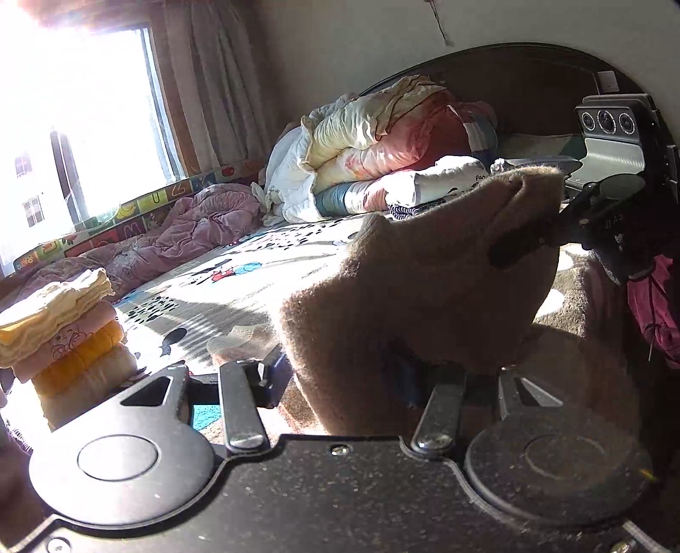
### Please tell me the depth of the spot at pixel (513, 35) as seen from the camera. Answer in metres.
0.90 m

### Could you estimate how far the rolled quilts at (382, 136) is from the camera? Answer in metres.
0.89 m

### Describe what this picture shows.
A robotic gripper holds up a brown cloth in front of a sunlit bed with a dark curved headboard, piled bedding, and a stack of folded yellow and pink fabrics at the left.

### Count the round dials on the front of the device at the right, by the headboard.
There are three round dials on the front of the device.

